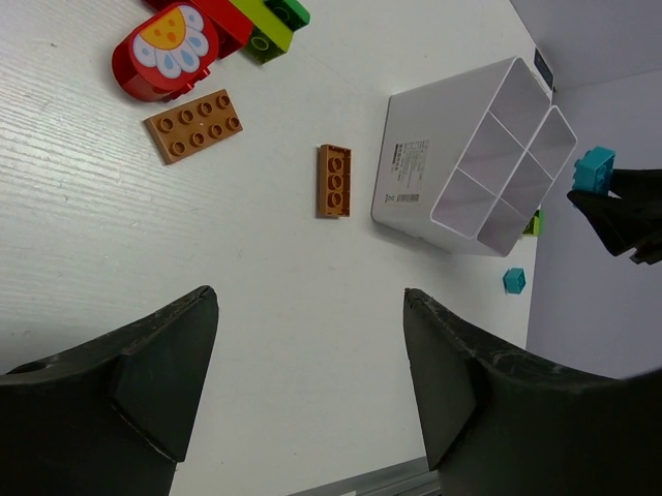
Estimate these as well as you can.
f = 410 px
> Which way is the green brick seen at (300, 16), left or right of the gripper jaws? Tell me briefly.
The green brick seen at (300, 16)? left.
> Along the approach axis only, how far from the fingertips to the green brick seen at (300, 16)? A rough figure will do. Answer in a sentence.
The green brick seen at (300, 16) is 0.23 meters ahead.
